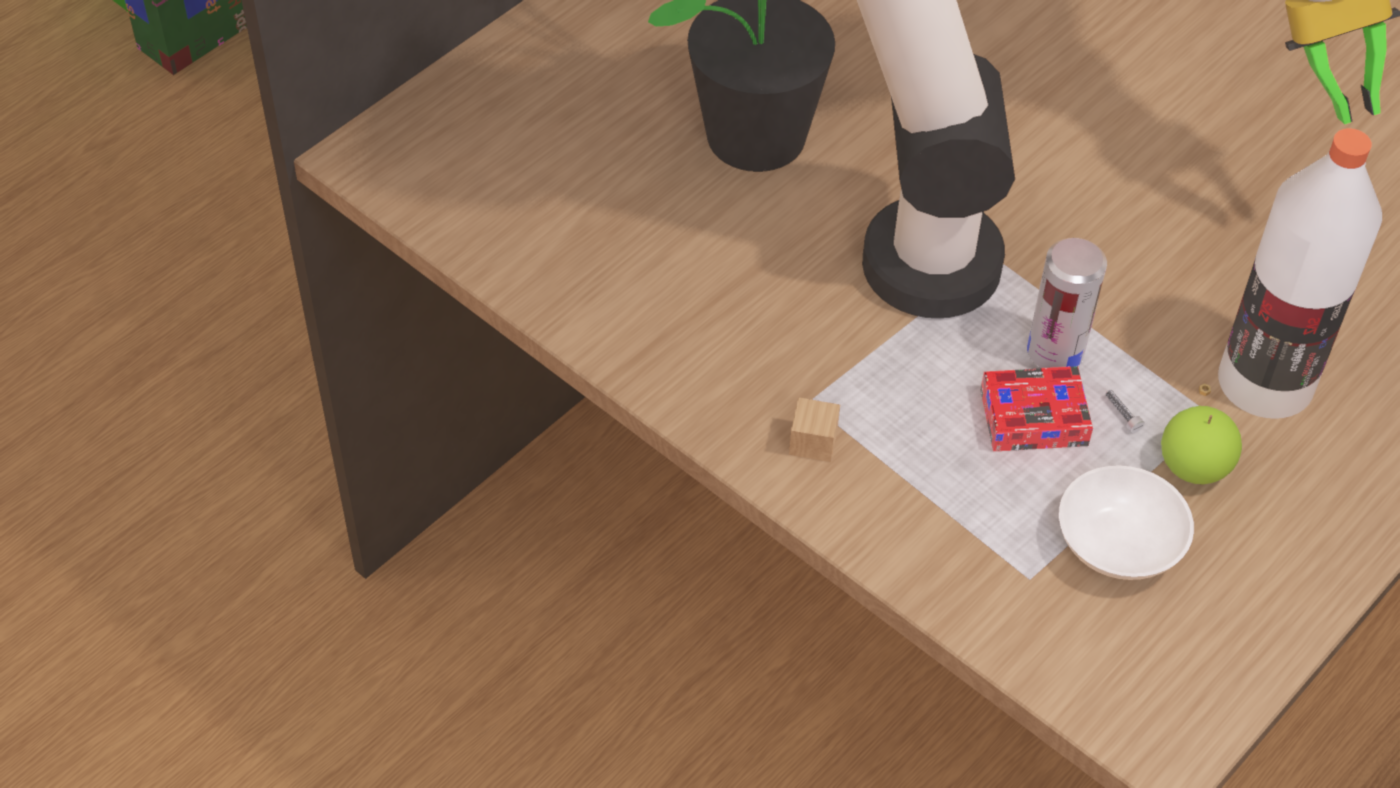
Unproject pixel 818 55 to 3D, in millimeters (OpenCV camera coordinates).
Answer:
(113, -322, 2062)

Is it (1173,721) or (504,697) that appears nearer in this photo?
(1173,721)

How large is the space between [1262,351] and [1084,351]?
163 mm

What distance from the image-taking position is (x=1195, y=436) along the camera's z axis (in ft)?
6.15

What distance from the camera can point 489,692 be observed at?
8.637 feet

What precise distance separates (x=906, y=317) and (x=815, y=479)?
0.21m

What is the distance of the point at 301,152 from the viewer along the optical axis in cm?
214.5

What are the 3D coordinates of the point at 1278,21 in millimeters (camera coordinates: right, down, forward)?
(610, -393, 2289)

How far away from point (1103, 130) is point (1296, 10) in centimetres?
34.9

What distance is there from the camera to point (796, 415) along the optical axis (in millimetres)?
1911

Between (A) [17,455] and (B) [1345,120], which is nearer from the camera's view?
(B) [1345,120]

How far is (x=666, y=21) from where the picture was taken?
2.00 m

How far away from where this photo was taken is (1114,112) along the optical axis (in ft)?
7.22

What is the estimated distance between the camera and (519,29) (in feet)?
7.42

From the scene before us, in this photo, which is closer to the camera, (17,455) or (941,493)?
(941,493)

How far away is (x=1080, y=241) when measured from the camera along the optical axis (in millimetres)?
1913

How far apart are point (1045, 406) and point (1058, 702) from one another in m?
0.29
